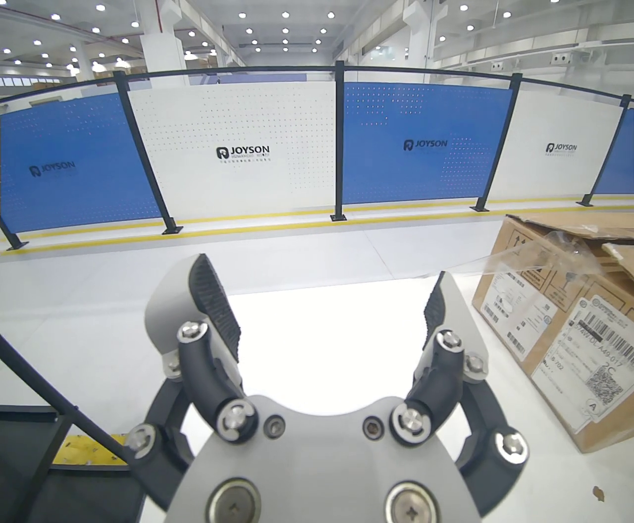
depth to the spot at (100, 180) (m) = 1.64
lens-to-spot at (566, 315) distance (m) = 0.23
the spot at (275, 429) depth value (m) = 0.06
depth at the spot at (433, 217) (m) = 2.19
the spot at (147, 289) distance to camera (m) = 1.37
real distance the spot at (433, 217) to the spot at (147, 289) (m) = 2.30
